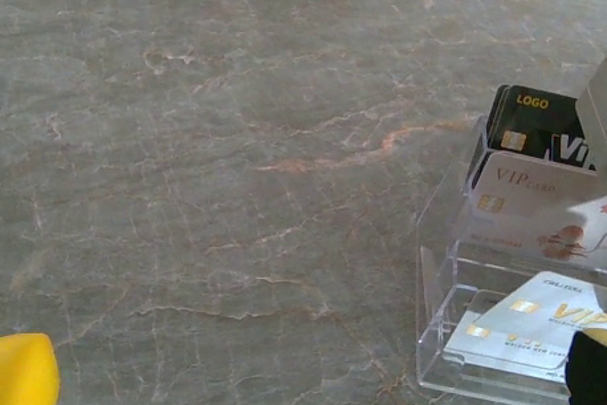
- By how much, and which way, is the white credit card @ (491, 349) off to the side of the gripper (mm)?
- right 94 mm
- Robot self-check: advance 82 mm in gripper direction; still short of the white credit card @ (491, 349)?
- yes
